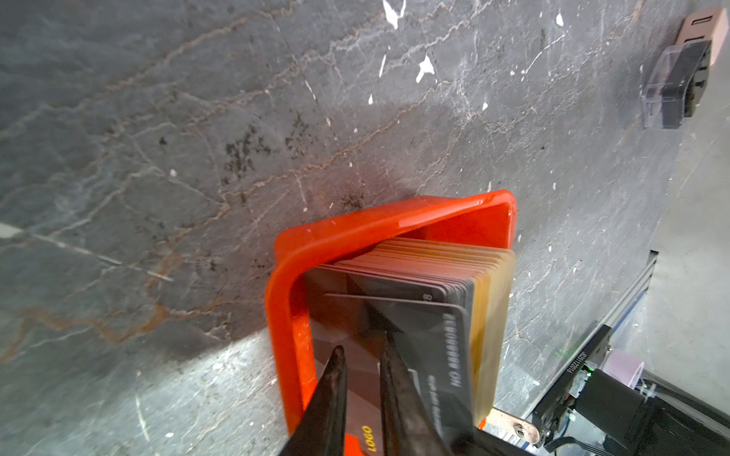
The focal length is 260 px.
Question: How much is the distance from the surface at [173, 306] to the surface at [167, 214] (centimetres)? Roughly is fine. Tell me briefly.
Answer: Estimated: 3 cm.

Question: How much is the distance from the surface at [285, 66] to the surface at [362, 45] (centimetres)? Roughly is fine. Tell me briefly.
Answer: Estimated: 3 cm.

Question: How much is the distance from the surface at [543, 222] to the surface at [159, 90] (centimetres)? Roughly is fine. Tell me briefly.
Answer: Estimated: 24 cm.

Question: Tell me how far into the scene the surface at [173, 306] sits, measured from the camera. I need it in centimetres. Roughly is fine. Answer in a sentence.
Answer: The depth is 8 cm.

